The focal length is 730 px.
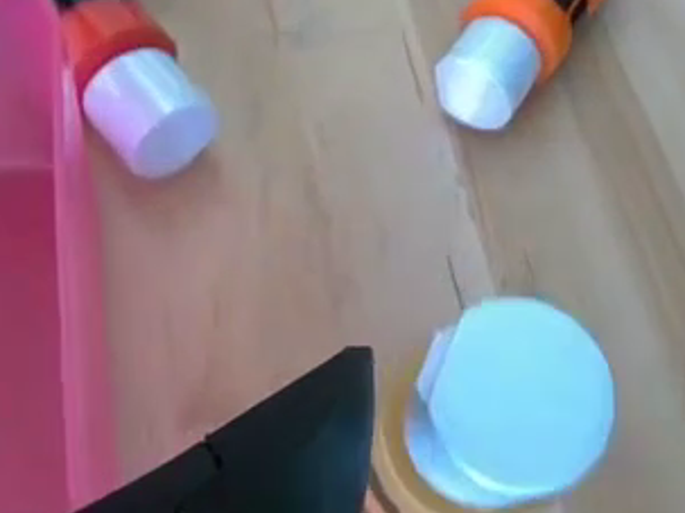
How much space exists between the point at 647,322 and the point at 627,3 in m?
0.125

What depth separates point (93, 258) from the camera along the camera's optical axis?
0.637ft

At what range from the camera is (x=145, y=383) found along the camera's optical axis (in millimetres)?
192

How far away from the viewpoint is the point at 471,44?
0.689 feet

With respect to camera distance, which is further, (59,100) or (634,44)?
(634,44)

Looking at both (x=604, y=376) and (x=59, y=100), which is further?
(x=59, y=100)

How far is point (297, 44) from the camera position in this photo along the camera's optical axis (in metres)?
0.236

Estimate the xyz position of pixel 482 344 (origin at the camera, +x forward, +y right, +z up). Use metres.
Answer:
(0.097, 0.019, -0.012)

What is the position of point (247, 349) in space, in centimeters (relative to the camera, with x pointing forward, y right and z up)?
(19.6, -2.3, -2.4)

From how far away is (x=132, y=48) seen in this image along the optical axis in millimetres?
196

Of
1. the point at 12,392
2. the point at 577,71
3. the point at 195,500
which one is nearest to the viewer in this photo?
the point at 195,500

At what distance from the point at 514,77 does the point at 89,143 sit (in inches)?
4.74

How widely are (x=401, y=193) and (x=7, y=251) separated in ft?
0.341

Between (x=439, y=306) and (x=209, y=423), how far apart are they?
67 millimetres

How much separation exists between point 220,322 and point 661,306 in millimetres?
127

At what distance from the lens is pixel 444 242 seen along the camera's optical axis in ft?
0.696

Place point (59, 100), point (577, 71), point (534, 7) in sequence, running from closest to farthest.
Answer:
point (59, 100)
point (534, 7)
point (577, 71)

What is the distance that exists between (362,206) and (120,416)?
0.084 metres

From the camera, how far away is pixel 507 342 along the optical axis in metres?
0.097

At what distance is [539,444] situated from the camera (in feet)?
0.303

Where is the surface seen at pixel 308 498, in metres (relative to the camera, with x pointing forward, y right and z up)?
(0.079, -0.003, -0.025)

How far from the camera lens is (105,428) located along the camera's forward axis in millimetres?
185
